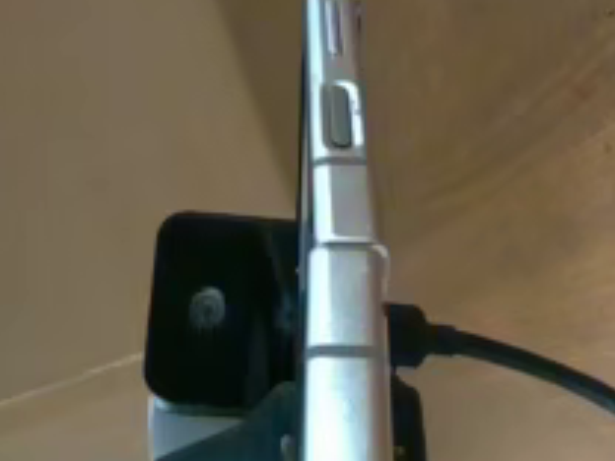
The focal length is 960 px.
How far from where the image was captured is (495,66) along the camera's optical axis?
0.468 m

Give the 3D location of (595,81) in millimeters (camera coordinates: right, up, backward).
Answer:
(118, 61, -389)

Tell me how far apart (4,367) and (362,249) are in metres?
0.791

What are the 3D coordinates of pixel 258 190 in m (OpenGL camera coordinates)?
(-0.044, 0.036, -0.898)

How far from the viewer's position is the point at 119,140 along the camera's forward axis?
889 mm

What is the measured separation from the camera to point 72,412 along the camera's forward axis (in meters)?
0.836

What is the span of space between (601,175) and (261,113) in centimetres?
54.1

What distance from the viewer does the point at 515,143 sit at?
18.52 inches

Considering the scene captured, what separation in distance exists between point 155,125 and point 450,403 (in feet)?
1.292

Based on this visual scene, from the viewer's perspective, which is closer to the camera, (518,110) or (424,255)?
(518,110)

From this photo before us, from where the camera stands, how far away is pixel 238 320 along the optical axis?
0.687 feet

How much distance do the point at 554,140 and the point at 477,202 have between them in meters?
0.103

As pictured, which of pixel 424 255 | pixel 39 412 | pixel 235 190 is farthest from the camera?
pixel 235 190

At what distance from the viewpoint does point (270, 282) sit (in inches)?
8.35

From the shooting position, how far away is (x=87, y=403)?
840mm

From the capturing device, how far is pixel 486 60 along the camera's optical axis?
473mm

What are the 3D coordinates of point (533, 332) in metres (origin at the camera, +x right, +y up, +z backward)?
(0.122, -0.055, -0.509)

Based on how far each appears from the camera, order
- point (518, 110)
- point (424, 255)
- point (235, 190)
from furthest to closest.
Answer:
1. point (235, 190)
2. point (424, 255)
3. point (518, 110)

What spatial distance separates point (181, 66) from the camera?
0.912 metres

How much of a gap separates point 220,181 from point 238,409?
2.284 ft

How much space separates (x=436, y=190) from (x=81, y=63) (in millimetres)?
445
